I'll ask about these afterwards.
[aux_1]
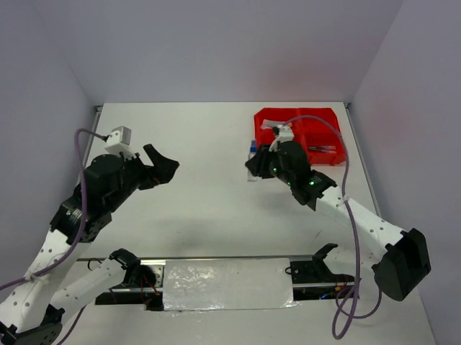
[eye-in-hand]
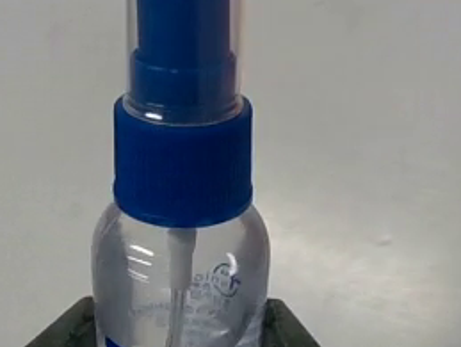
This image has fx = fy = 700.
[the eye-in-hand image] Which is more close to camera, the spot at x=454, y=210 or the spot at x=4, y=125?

The spot at x=454, y=210.

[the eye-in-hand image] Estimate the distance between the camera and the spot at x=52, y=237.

15.9 inches.

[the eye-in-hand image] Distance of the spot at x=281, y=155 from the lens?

14.1 inches.

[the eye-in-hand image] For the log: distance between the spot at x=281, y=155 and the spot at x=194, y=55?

10.1 inches.

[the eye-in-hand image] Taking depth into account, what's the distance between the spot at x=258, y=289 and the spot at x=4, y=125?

13.9 inches.

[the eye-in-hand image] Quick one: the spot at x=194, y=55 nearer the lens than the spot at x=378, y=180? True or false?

True.

